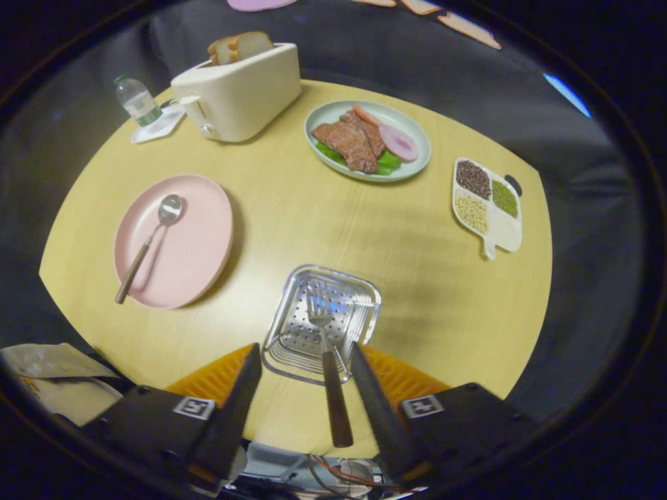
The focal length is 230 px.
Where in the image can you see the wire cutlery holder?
(365, 295)

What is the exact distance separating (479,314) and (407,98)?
1.869ft

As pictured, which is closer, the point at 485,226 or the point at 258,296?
the point at 258,296

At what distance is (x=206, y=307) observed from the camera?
0.832 ft

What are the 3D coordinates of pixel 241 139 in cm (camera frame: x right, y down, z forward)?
(-14.0, -20.2, 29.9)

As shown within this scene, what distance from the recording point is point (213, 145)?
1.033 feet

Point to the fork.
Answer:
(337, 400)

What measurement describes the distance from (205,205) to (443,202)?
13.69 inches

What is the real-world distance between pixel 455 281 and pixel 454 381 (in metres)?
0.175

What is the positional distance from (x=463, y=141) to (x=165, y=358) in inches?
26.97

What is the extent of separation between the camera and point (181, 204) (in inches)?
10.67

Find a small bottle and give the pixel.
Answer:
[136, 99]

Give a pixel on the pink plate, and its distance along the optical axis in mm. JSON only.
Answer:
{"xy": [199, 253], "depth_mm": 262}

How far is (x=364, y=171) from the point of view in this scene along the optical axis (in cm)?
27.3

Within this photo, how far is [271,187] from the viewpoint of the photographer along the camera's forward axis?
11.83 inches

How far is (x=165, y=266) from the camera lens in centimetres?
25.3

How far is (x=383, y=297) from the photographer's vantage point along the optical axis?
273mm

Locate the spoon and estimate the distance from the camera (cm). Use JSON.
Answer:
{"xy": [148, 243], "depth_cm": 23.5}

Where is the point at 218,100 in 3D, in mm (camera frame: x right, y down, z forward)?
(-142, -230, 205)

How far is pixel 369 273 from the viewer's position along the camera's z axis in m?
0.279

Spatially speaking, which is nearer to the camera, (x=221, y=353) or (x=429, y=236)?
(x=221, y=353)
